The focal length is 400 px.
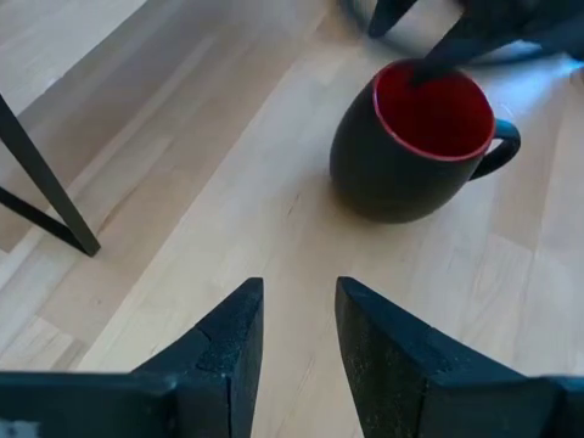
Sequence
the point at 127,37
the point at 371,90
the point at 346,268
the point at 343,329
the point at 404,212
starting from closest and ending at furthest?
the point at 343,329
the point at 371,90
the point at 404,212
the point at 346,268
the point at 127,37

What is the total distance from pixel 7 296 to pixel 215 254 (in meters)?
0.151

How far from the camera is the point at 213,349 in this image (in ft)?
0.211

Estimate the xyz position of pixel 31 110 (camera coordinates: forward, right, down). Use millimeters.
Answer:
(168, -118, -49)

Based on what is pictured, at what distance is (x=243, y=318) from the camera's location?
0.078 m

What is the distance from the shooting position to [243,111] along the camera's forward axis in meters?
0.374

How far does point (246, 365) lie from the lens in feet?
0.239

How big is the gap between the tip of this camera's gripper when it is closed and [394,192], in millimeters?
188

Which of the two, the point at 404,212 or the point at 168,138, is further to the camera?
the point at 168,138

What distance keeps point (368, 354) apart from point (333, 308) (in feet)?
0.749

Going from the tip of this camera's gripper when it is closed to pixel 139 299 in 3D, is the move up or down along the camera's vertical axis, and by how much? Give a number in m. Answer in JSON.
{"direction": "down", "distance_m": 0.039}

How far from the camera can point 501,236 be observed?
1.200 ft

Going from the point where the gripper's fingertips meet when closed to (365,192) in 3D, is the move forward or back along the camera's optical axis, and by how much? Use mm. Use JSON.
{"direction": "forward", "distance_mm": 184}

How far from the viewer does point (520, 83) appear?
18.28 inches

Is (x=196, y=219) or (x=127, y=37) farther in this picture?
(x=127, y=37)

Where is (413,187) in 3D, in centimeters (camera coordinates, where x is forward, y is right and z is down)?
(27.2, 8.1, -2.1)

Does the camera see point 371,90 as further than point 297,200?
No

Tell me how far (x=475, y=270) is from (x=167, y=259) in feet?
0.839

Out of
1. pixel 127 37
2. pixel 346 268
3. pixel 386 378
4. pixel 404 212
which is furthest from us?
pixel 127 37

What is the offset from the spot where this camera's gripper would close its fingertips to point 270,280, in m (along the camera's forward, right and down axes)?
(0.196, -0.018, 0.027)

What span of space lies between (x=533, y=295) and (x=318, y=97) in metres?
0.262

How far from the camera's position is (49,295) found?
0.881 ft

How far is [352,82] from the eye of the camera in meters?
0.417

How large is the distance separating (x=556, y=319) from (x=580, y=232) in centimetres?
9.7

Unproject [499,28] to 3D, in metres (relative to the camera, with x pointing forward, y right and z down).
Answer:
(0.220, 0.111, -0.102)

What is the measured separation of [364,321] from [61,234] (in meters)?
0.282

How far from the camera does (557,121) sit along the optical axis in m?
0.448
